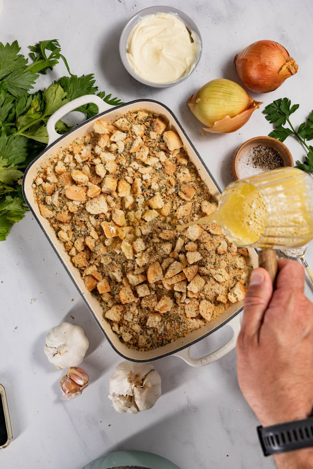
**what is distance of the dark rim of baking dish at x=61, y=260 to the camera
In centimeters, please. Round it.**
About 57 centimeters

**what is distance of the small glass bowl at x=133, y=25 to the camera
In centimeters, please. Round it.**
About 59 centimeters

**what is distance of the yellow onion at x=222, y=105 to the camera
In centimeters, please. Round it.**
About 58 centimeters

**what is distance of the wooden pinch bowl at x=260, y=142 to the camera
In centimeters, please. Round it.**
About 62 centimeters

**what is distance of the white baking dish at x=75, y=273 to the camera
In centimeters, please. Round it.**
About 58 centimeters

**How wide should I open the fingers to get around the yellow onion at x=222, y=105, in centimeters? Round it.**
About 7 centimeters

